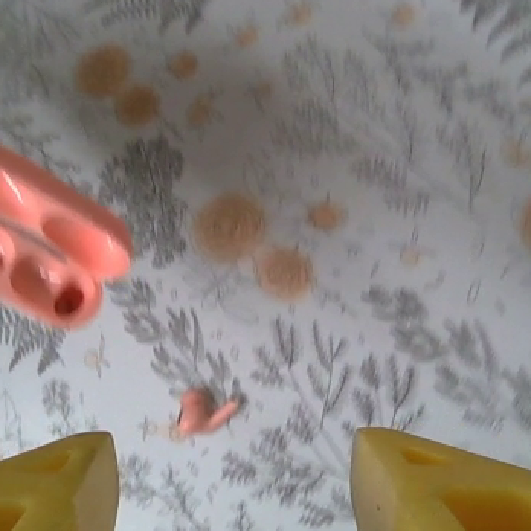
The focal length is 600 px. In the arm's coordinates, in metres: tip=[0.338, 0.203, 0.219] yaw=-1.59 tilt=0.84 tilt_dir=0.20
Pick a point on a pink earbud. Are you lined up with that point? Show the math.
Pink earbud: pixel (205, 411)
Going straight down, the gripper lands at: (334, 460)
Error right in the picture ≈ -0.063 m
Error up in the picture ≈ 0.025 m
Picture right, in the arm's axes = (cos(yaw), sin(yaw)) = (cos(-1.59), sin(-1.59)) = (-0.019, -1.000)
Picture up, in the arm's axes = (-sin(yaw), cos(yaw)) = (1.000, -0.019)
Move = error right × picture right + error up × picture up = -0.063 × (-0.019, -1.000) + 0.025 × (1.000, -0.019) = (0.026, 0.063) m
Goal = tip + move = (0.338, 0.203) + (0.026, 0.063) = (0.364, 0.266) m
Distance to move = √(0.026² + 0.063²) = 0.068 m
Lined up (within 0.02 m)? 0.068 ≥ 0.02, so no
